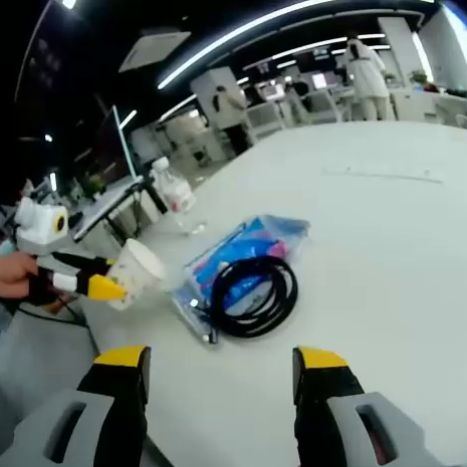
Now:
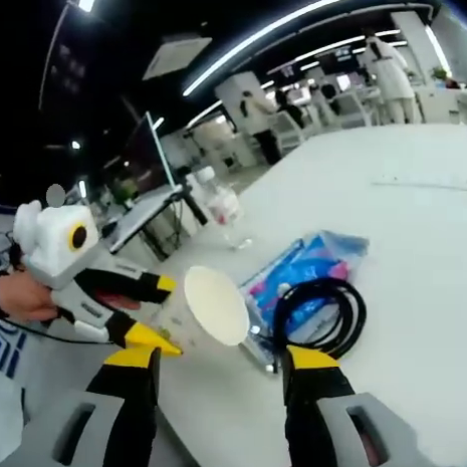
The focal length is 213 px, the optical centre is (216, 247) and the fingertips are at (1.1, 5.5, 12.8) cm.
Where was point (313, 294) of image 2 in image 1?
[251, 272]
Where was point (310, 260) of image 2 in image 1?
[250, 241]
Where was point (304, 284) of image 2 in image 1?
[242, 262]
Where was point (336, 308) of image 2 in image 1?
[271, 284]
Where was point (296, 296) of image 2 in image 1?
[234, 273]
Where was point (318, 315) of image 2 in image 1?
[255, 291]
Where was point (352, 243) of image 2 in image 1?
[292, 225]
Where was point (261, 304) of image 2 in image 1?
[200, 280]
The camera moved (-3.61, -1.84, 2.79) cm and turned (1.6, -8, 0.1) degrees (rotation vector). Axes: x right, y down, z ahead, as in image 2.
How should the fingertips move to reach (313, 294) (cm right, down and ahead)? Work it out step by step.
In image 1: (251, 272)
Lens distortion: too large to triangulate
Estimated depth ≈ 23.3 cm
Right of the camera ≈ 11.8 cm
Down from the camera ≈ 5.8 cm
Offset = (right, down, depth) - fingertips = (11.8, 5.8, 23.3) - (1.1, 5.5, 12.8) = (10.7, 0.3, 10.5) cm
Between the fingers? no
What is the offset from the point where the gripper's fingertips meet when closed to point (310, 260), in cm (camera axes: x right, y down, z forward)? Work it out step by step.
In image 1: (250, 241)
Lens distortion: too large to triangulate
Estimated depth ≈ 26.3 cm
Right of the camera ≈ 12.6 cm
Down from the camera ≈ 1.8 cm
Offset = (right, down, depth) - fingertips = (12.6, 1.8, 26.3) - (1.1, 5.5, 12.8) = (11.5, -3.7, 13.5) cm
Between the fingers? no
